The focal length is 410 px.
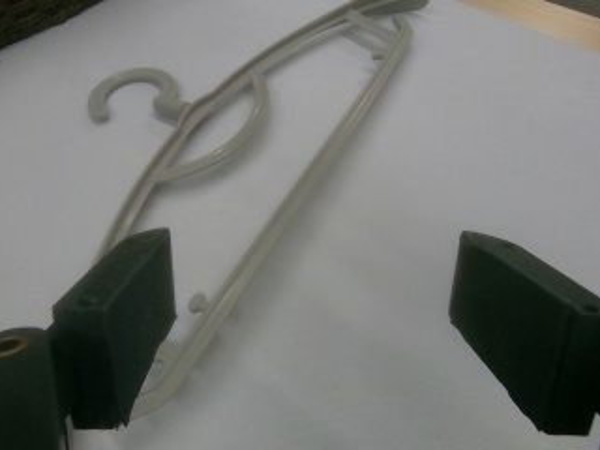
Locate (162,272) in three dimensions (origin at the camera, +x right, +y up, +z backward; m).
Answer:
(-0.031, -0.011, -0.089)

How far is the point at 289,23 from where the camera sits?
0.347 m

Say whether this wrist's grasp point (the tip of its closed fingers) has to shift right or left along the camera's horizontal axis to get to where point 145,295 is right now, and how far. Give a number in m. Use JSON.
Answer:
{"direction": "left", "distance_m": 0.033}

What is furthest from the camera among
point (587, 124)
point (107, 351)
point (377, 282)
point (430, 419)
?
point (587, 124)

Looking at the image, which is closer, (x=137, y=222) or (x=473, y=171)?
(x=137, y=222)

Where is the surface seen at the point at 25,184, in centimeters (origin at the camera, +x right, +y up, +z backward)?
(-17.3, 2.5, -24.5)

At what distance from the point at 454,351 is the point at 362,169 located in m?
0.118

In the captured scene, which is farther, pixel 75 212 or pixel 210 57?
pixel 210 57

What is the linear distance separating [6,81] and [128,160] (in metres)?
0.139

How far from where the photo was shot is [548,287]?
75 millimetres

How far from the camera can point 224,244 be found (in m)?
0.226

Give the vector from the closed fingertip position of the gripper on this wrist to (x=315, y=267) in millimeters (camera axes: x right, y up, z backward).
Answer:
(6, -16, -107)

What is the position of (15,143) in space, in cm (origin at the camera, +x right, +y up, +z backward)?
(-19.3, 5.6, -26.4)

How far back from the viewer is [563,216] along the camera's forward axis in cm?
24.2

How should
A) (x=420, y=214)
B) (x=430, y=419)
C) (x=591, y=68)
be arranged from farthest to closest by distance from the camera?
(x=591, y=68) > (x=420, y=214) > (x=430, y=419)

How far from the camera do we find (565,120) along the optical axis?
0.939 feet

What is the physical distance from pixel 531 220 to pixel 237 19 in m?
0.278

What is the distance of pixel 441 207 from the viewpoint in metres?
0.244

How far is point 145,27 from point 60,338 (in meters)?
0.348

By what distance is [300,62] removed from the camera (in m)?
0.317

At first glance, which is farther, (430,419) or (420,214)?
(420,214)

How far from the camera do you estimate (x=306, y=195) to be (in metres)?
0.243

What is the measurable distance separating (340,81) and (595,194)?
0.585 ft

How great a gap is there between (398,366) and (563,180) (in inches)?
6.33

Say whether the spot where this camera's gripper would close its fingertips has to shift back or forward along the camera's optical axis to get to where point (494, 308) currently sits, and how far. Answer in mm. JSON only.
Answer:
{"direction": "back", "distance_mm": 26}

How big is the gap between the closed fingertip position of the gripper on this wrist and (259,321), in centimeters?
10.1

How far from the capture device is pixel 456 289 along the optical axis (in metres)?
0.101
